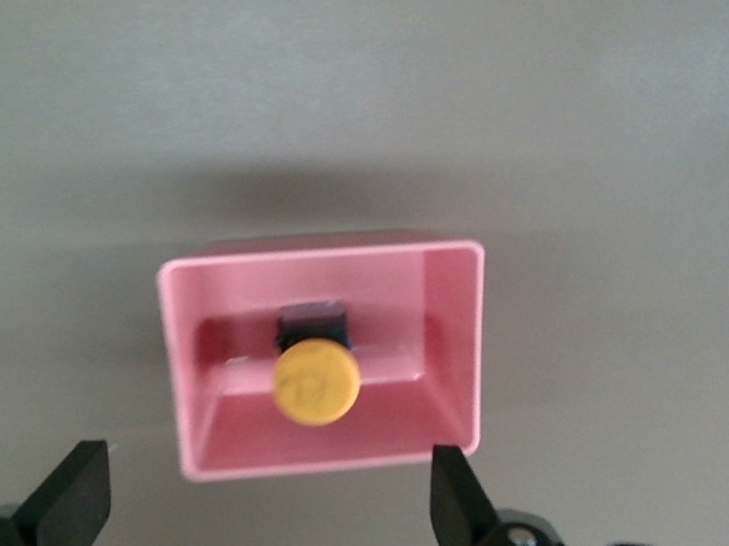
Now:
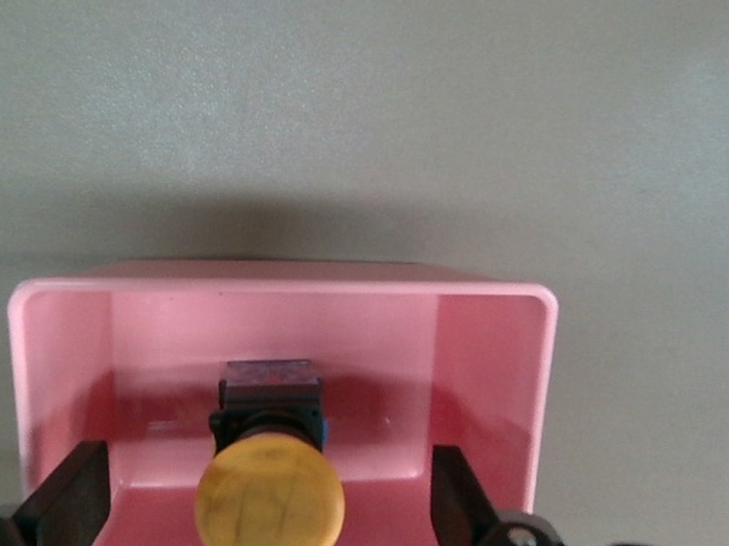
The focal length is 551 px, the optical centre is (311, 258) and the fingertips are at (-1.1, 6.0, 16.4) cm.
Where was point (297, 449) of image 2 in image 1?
[329, 346]
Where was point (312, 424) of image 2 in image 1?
[340, 337]
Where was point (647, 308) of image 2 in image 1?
[581, 247]
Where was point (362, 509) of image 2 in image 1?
[382, 398]
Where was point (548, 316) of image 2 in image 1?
[479, 262]
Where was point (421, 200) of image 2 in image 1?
[406, 169]
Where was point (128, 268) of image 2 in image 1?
[219, 248]
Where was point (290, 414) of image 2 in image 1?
[326, 332]
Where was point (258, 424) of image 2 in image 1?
[306, 338]
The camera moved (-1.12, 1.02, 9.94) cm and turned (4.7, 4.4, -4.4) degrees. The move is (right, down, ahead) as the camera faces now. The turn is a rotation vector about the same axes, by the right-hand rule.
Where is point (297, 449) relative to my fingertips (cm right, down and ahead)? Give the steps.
Match in image 1: (329, 346)
Lens distortion: small
Corrected for the turn = (329, 346) rotated by (-4.7, -4.4, 4.4) degrees = (278, 393)
Parallax in y = 393 − 449 = -56 px
Pixels from centre = 393 − 258 = 135 px
Depth = (focal length × move down − pixels from centre × move ahead) / parallax = (551 × 1.02 − 135 × 9.94) / (-56) = (562.02 − 1341.9) / (-56) = -779.88 / (-56) = 13.9 cm
Right of the camera = (x − centre x) × depth / focal length = (297 − 311) × 13.9 / 551 = -0.4 cm
Down from the camera = (y − centre y) × depth / focal length = (449 − 258) × 13.9 / 551 = 4.8 cm
From the fingertips = (right, down, depth) − fingertips = (-0.4, 4.8, 13.9) − (-1.1, 6.0, 16.4) = (0.7, -1.2, -2.5) cm
Would closing now pinch that exact spot? maybe
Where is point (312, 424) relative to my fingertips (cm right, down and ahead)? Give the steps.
Match in image 1: (340, 337)
Lens distortion: small
Corrected for the turn = (340, 337) rotated by (-4.7, -4.4, 4.4) degrees = (290, 384)
Parallax in y = 384 − 424 = -40 px
Pixels from centre = 384 − 258 = 126 px
Depth = (focal length × move down − pixels from centre × move ahead) / parallax = (551 × 1.02 − 126 × 9.94) / (-40) = (562.02 − 1252.44) / (-40) = -690.42 / (-40) = 17.3 cm
Right of the camera = (x − centre x) × depth / focal length = (312 − 311) × 17.3 / 551 = 0.0 cm
Down from the camera = (y − centre y) × depth / focal length = (424 − 258) × 17.3 / 551 = 5.2 cm
From the fingertips = (right, down, depth) − fingertips = (0.0, 5.2, 17.3) − (-1.1, 6.0, 16.4) = (1.1, -0.8, 0.9) cm
Would closing now pinch that exact spot? maybe
